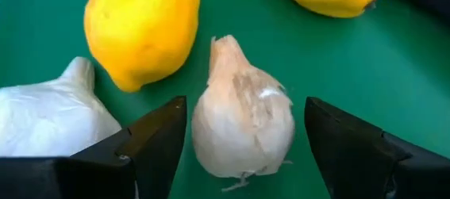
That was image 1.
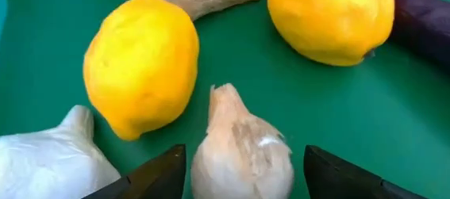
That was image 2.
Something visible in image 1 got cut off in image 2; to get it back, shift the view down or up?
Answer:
Down.
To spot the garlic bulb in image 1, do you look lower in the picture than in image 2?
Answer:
No.
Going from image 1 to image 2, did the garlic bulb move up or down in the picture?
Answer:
Down.
